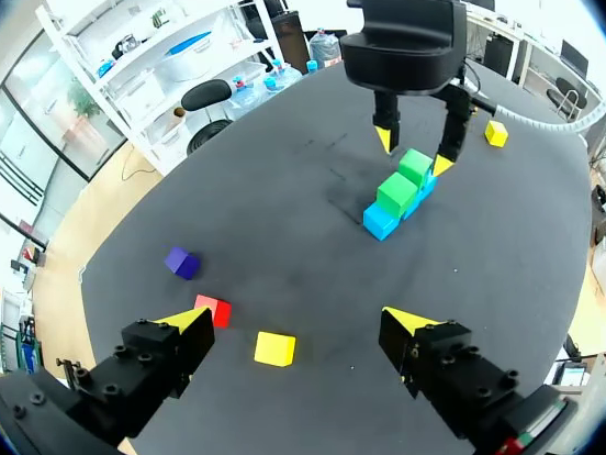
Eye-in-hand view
Query: Estimate the true distance between the red cube at (223, 314) and the single yellow cube at (275, 348). (in inches) Round it. Answer in JSON.
Result: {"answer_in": 3}
Query: distance camera the single yellow cube at (275, 348)
(in inches) Round it. Answer in JSON.
Result: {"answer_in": 8}
Query: In this picture, how far from the camera is the red cube at (223, 314), in inches? Round it. Answer in JSON.
Result: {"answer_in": 9}
Query: Please tell me the depth of the surface at (136, 87) as seen from the camera. (in inches) Round it. Answer in JSON.
Result: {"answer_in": 34}
Query: The surface at (332, 312) and the surface at (138, 281): which is further from the camera? Answer in JSON.
Result: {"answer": "surface at (138, 281)"}
Query: In this image, which is closer: the surface at (312, 44) or the surface at (376, 239)? Answer in JSON.
Result: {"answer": "surface at (376, 239)"}
